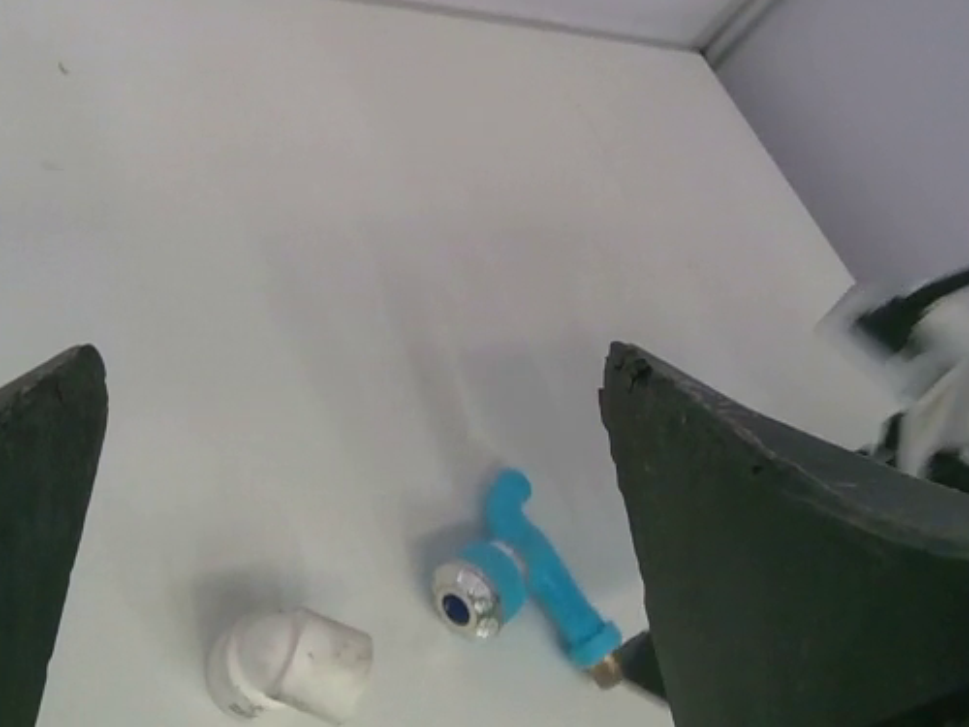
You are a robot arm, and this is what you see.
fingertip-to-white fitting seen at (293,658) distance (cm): 19.5
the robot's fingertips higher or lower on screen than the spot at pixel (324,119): lower
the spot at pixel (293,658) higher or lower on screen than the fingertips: lower
